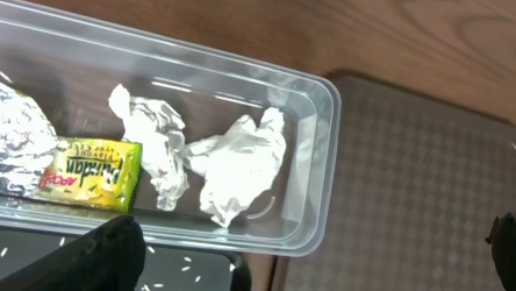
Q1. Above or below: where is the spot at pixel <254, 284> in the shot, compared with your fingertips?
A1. Below.

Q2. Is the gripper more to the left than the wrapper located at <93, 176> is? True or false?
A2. False.

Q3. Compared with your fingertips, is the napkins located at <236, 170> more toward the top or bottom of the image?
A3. Top.

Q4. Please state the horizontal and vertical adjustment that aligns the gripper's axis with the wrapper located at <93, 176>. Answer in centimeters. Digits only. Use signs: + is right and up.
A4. -18.0, -11.7

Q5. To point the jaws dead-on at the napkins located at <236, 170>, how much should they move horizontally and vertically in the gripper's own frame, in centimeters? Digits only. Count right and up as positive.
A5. -6.7, -12.3

